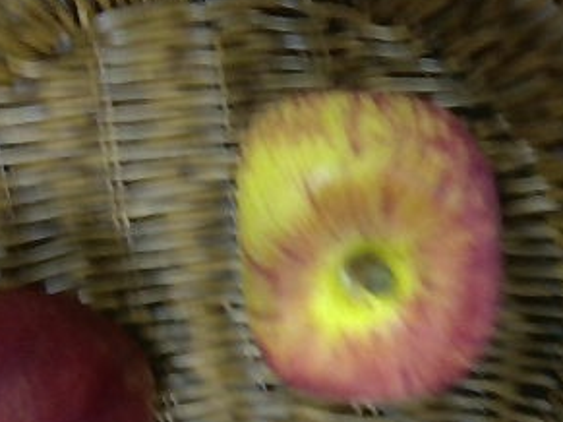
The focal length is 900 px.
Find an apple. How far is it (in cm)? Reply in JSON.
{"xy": [366, 190], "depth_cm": 18.1}
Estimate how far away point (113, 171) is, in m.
0.248
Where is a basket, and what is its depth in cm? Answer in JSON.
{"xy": [18, 103], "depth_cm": 24.4}
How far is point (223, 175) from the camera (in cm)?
24.8
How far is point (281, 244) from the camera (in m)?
0.184
